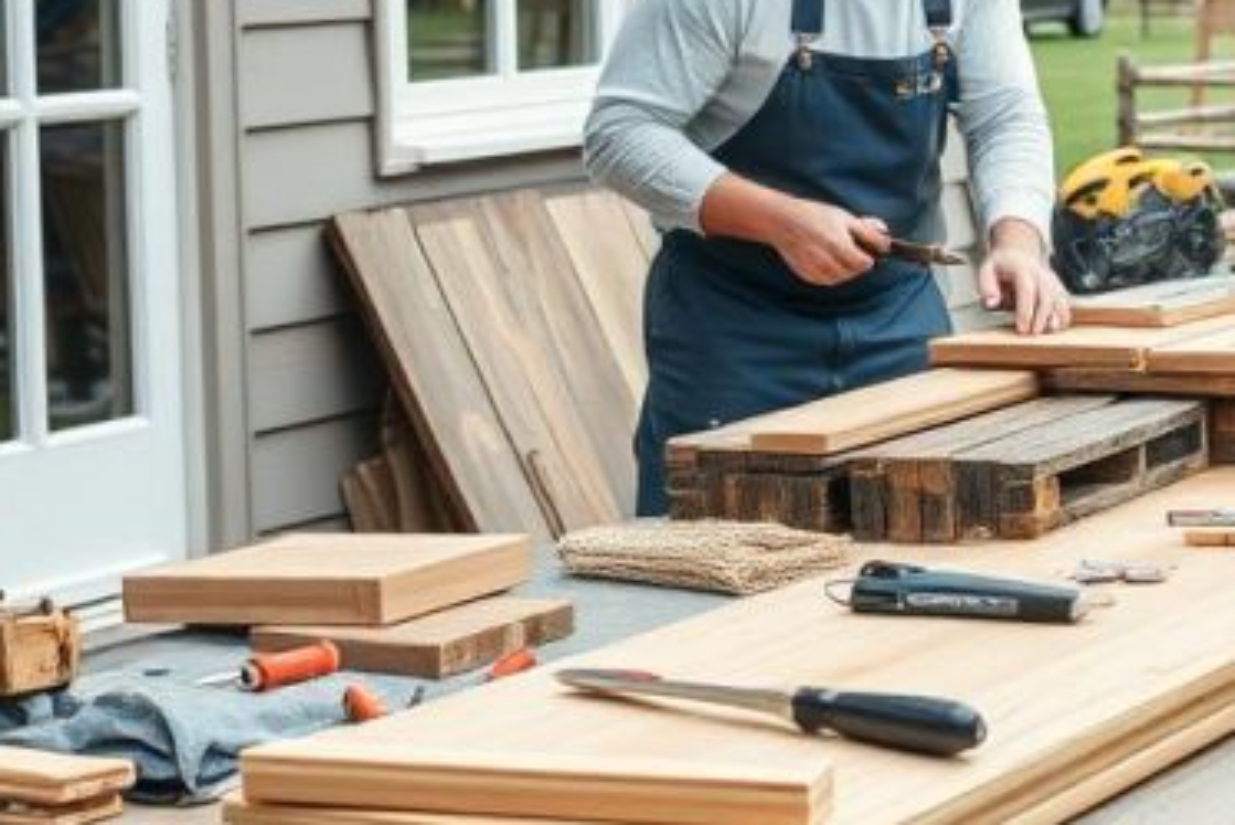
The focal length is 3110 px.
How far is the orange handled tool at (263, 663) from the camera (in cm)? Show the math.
Opposite edges: (200, 684), (343, 659)
True size across the view ≈ 14.0 cm
Size in the image = sqrt((343 - 200)^2 + (684 - 659)^2) = 145 px
Distance from the camera = focal length * true size / size in the image = 3110 * 14.0 / 145 = 300.3 cm
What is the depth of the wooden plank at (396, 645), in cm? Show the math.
Opposite edges: (255, 650), (573, 606)
True size across the view ≈ 31.7 cm
Size in the image = sqrt((573 - 255)^2 + (650 - 606)^2) = 321 px
Distance from the camera = focal length * true size / size in the image = 3110 * 31.7 / 321 = 307.1 cm
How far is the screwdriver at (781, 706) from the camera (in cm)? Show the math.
Opposite edges: (555, 674), (988, 736)
True size across the view ≈ 35.0 cm
Size in the image = sqrt((988 - 555)^2 + (736 - 674)^2) = 437 px
Distance from the camera = focal length * true size / size in the image = 3110 * 35.0 / 437 = 249.1 cm
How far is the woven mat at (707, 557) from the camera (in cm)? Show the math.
Opposite edges: (557, 541), (859, 561)
True size across the view ≈ 33.2 cm
Size in the image = sqrt((859 - 557)^2 + (561 - 541)^2) = 303 px
Distance from the camera = focal length * true size / size in the image = 3110 * 33.2 / 303 = 340.8 cm
